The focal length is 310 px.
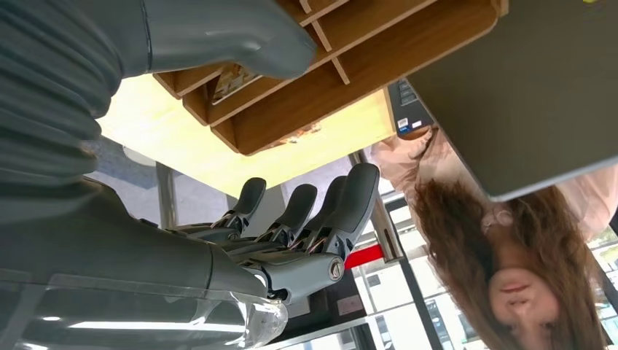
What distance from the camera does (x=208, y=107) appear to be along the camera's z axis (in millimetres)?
223

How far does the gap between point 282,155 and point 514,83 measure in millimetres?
370

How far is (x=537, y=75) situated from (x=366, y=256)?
883 millimetres

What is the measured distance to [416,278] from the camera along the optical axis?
3.020 m

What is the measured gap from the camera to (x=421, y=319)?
9.364 ft

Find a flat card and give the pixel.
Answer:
[232, 76]

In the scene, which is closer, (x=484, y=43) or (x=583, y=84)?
(x=583, y=84)

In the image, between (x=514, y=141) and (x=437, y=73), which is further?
(x=437, y=73)

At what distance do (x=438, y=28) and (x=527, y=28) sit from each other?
0.082 m

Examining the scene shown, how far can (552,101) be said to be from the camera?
18.4cm

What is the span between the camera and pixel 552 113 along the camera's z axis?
7.10 inches

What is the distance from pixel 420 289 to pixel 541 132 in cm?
313.8

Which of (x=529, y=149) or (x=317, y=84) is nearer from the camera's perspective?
(x=529, y=149)

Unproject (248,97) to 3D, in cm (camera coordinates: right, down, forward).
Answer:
(-4.0, -5.5, 20.9)

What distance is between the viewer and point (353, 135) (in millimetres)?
532

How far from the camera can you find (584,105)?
0.173m

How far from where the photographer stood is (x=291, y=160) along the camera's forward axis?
0.547 metres

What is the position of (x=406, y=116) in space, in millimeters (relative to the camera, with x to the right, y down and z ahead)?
(155, -99, 494)
